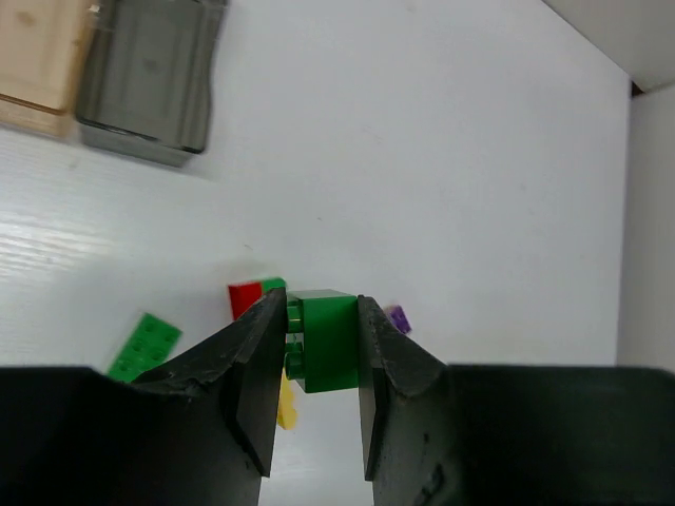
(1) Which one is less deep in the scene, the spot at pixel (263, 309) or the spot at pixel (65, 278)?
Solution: That would be the spot at pixel (263, 309).
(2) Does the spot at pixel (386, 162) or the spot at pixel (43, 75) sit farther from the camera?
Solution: Farther: the spot at pixel (386, 162)
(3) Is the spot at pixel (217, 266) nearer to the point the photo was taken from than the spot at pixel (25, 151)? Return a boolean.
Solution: False
